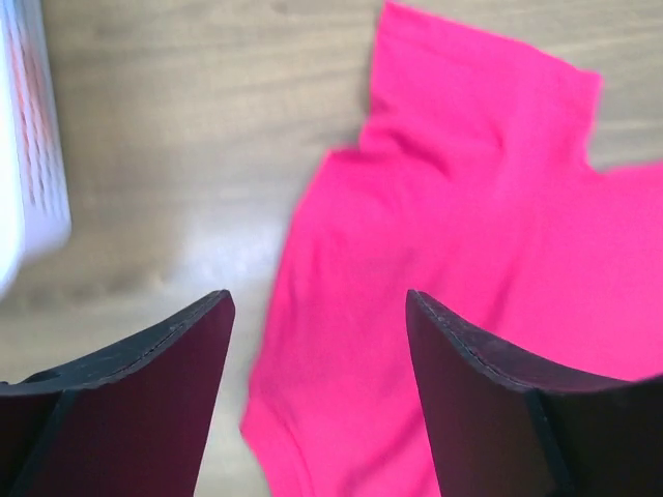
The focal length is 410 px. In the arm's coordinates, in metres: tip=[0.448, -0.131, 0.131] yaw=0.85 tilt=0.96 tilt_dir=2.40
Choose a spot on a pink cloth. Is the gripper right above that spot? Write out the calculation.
Pink cloth: pixel (468, 199)
Where the gripper would land: (323, 292)
Gap right in the image ≈ 0.096 m
Gap up in the image ≈ 0.059 m
Image right, in the arm's axes = (cos(yaw), sin(yaw)) = (cos(0.85), sin(0.85)) = (0.660, 0.751)
Image up, in the arm's axes = (-sin(yaw), cos(yaw)) = (-0.751, 0.660)
Move = gap right · image right + gap up · image up = 0.096 · (0.660, 0.751) + 0.059 · (-0.751, 0.660) = (0.019, 0.111) m
Goal = tip + move = (0.448, -0.131) + (0.019, 0.111) = (0.467, -0.020) m
Length of the move = √(0.019² + 0.111²) = 0.113 m
Lined up (within 0.02 m)? 0.113 ≥ 0.02, so no
